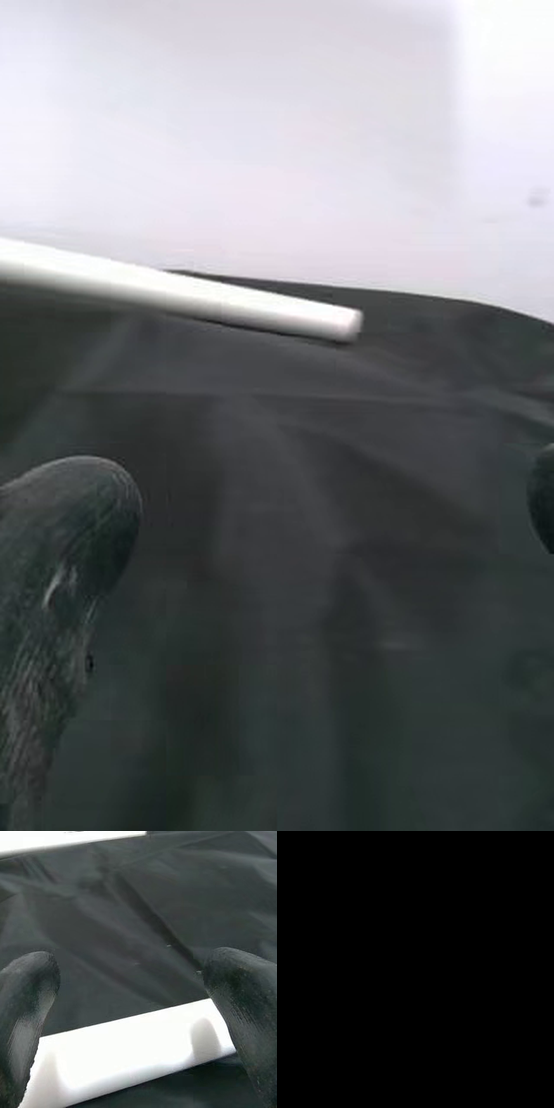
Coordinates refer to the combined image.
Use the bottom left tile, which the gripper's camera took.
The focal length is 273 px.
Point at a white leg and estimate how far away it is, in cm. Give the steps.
Location: (121, 1051)
Opposite edges: (114, 1021), (129, 1087)
Size in the image = sqrt((129 - 114)^2 + (1087 - 1021)^2) = 68 px
Physical size ≈ 3.0 cm
Depth = focal length * physical size / size in the image = 273 * 3.0 / 68 = 12.0 cm
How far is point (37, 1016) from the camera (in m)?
0.081
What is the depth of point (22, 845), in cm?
51.0
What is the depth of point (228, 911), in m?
0.272
